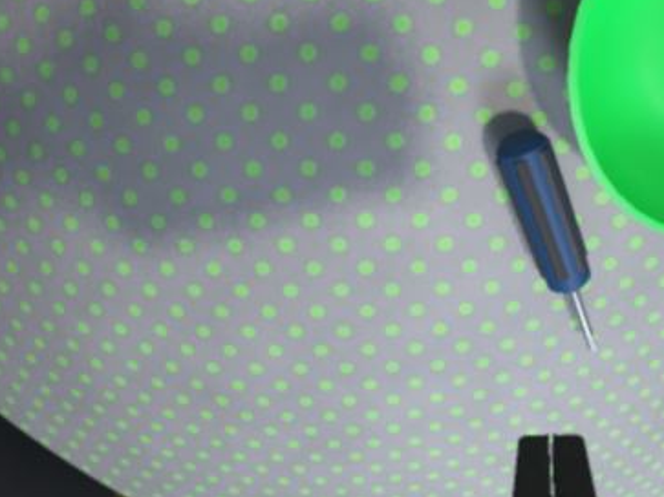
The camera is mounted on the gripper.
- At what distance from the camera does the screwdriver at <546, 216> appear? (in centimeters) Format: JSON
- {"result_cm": 18.0}
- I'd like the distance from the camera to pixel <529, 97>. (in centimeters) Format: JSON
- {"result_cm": 18.0}
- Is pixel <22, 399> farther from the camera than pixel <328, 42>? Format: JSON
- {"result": true}
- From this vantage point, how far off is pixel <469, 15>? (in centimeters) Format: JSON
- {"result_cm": 16.8}
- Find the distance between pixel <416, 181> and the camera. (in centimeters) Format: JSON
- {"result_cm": 19.9}
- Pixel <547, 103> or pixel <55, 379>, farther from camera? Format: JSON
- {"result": "pixel <55, 379>"}
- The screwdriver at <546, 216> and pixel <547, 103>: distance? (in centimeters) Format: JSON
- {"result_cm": 4.3}
